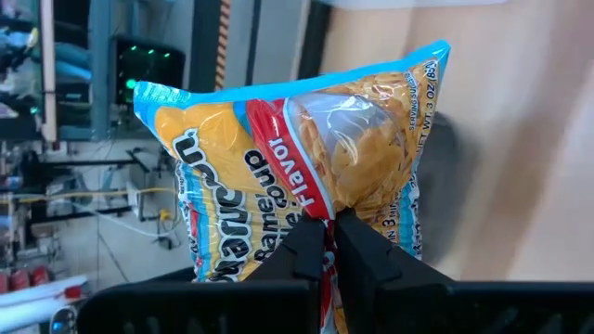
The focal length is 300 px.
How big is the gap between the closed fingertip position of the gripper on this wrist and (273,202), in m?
0.023

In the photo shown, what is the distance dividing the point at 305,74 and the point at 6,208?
7.762ft

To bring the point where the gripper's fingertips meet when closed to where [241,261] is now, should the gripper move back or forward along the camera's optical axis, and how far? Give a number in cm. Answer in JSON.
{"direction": "forward", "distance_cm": 1.9}

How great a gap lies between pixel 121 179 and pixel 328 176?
2884mm

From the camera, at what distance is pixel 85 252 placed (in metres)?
3.565

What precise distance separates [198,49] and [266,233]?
2179 mm

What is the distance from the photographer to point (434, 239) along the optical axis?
0.869 feet

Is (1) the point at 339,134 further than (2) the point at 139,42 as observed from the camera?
No

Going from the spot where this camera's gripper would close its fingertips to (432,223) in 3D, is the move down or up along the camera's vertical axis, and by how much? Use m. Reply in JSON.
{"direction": "down", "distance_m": 0.028}

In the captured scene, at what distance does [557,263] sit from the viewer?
0.204 m

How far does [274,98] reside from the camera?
0.115m

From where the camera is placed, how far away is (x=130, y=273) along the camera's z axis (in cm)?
268.9

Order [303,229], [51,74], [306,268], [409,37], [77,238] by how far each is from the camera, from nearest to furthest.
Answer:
[306,268] < [303,229] < [409,37] < [51,74] < [77,238]

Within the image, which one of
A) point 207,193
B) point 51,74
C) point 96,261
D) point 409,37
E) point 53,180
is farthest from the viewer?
point 96,261

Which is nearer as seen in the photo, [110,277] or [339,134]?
[339,134]

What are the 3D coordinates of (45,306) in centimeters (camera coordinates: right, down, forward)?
(-259.1, 139.8, 303.9)

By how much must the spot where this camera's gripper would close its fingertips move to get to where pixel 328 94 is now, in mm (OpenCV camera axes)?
(1, -47, 3)

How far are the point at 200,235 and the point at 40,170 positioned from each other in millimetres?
2524

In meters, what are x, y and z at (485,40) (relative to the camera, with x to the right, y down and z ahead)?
(0.144, -0.101, 0.231)

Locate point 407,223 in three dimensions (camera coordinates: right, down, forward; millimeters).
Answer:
(44, 22, 122)

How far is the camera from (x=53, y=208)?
2058 mm

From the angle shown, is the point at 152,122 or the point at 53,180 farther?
the point at 53,180

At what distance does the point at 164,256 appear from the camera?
2217mm

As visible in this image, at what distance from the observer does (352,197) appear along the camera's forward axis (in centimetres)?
10.4

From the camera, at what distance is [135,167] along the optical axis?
2.311 m

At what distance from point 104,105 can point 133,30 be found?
55.9cm

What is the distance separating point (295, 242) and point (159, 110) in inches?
3.43
